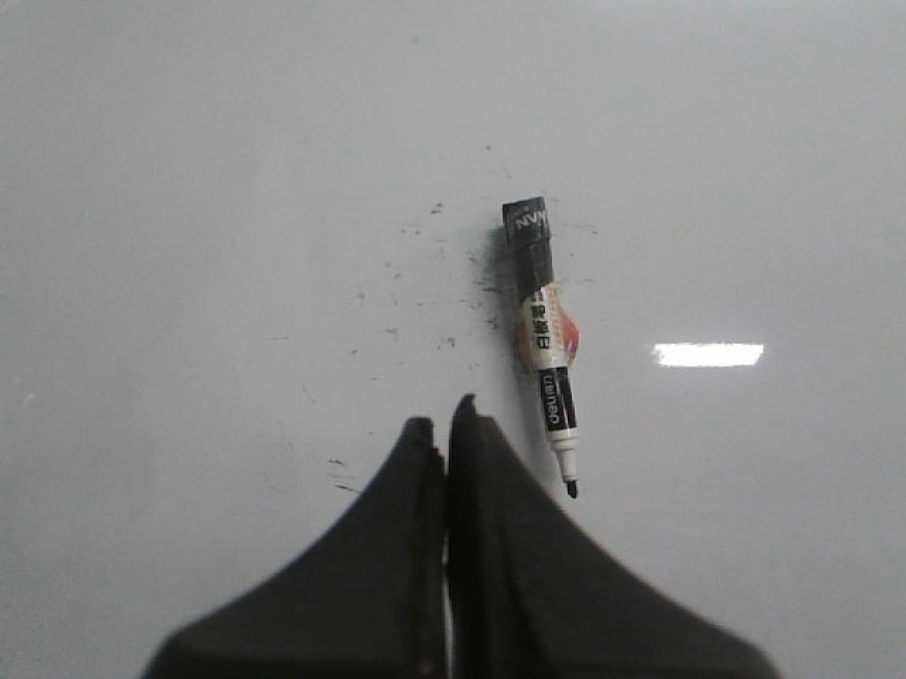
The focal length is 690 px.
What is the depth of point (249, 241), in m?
0.358
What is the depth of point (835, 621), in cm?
32.6
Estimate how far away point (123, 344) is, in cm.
35.6
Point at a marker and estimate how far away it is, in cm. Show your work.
Location: (548, 335)
Endpoints: (514, 202), (576, 447)
Size in pixels = sqrt((576 - 514)^2 + (447 - 202)^2) = 253 px
Actual size ≈ 11.7 cm
Depth = focal length * actual size / size in pixels = 690 * 11.7 / 253 = 31.9 cm
